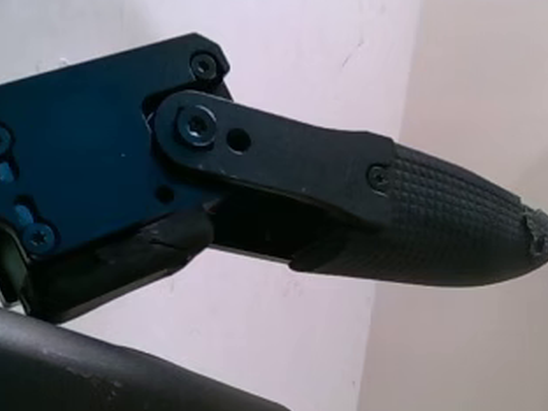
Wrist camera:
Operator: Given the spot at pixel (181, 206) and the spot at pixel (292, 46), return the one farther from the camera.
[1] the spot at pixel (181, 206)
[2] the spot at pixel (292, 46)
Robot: [2]
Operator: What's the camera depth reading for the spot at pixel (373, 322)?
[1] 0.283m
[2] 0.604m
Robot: [2]
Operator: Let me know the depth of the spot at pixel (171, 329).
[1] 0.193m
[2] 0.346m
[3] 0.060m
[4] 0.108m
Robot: [2]
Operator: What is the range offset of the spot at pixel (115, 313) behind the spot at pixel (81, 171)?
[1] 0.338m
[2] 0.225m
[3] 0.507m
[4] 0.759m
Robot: [2]
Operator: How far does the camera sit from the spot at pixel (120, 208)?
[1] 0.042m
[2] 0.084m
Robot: [2]
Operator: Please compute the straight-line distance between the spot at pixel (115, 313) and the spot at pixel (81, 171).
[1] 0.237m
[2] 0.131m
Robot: [1]
